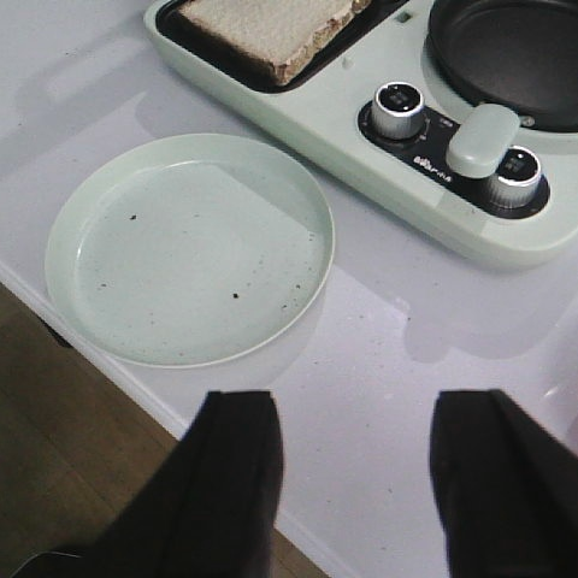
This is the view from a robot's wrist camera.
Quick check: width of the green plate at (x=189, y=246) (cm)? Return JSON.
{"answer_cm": 18.3}

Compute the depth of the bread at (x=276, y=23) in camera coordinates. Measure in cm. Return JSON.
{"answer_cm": 41.6}

